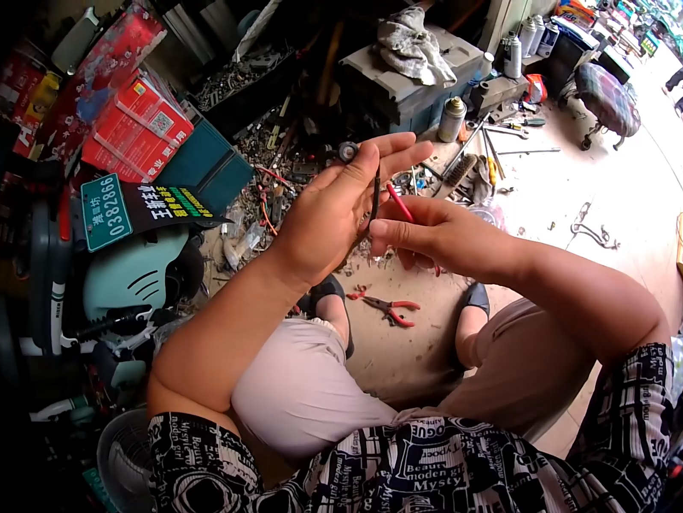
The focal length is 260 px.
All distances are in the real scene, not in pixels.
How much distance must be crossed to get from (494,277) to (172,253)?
59.7 cm

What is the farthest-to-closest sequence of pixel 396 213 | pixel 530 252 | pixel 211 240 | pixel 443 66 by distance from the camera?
pixel 211 240 → pixel 443 66 → pixel 396 213 → pixel 530 252

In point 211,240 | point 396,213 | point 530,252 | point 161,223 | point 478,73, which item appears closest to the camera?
point 530,252

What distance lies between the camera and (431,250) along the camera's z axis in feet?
0.64

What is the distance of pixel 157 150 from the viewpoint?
428 millimetres

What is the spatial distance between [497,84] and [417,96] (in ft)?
1.19

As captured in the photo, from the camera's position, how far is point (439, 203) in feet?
0.69

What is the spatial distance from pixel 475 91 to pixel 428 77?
0.939ft

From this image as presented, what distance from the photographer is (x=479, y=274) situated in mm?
191

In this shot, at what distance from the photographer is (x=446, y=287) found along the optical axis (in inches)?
26.22

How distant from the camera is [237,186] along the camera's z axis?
780mm

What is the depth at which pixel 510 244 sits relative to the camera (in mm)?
178

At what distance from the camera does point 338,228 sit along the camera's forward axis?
18.0 cm

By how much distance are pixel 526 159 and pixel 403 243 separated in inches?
30.20

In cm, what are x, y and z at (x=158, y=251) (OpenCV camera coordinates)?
(-40.5, -0.7, 47.9)

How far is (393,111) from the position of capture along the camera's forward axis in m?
0.52

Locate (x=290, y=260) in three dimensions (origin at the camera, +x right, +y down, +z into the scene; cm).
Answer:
(-3.7, 0.3, 18.5)

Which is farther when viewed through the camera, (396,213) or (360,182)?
(396,213)

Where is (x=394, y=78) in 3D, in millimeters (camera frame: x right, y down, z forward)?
(107, -380, 461)

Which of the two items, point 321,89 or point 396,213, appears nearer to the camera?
point 396,213

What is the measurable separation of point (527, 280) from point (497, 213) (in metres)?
0.51

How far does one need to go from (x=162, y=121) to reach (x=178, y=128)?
0.04 m

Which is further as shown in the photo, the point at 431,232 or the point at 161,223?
the point at 161,223
